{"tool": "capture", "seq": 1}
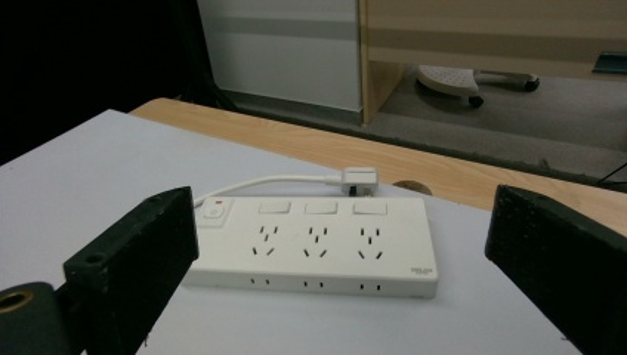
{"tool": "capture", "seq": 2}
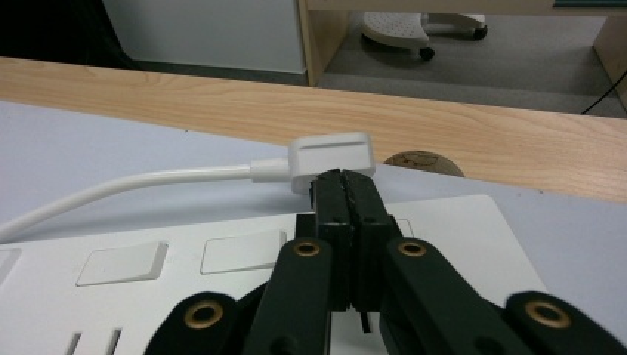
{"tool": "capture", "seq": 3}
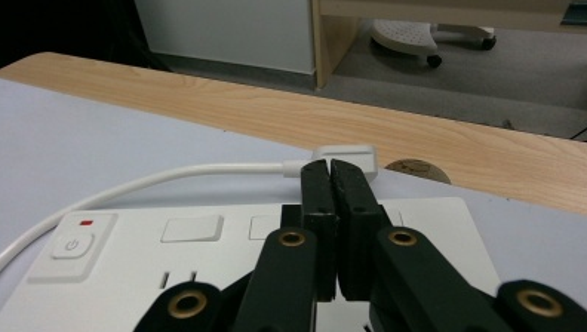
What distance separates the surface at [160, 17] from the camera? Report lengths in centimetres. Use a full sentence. The surface at [160, 17] is at a depth of 154.1 cm.
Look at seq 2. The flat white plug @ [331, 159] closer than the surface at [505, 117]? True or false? true
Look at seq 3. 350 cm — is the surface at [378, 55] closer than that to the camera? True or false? true
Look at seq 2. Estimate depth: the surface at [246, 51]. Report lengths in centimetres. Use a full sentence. The depth at the surface at [246, 51] is 139.0 cm.
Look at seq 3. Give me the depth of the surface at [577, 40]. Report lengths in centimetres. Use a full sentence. The surface at [577, 40] appears at a camera distance of 161.9 cm.
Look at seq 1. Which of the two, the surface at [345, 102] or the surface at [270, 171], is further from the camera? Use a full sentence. Of the two, the surface at [345, 102] and the surface at [270, 171], the farther is the surface at [345, 102].
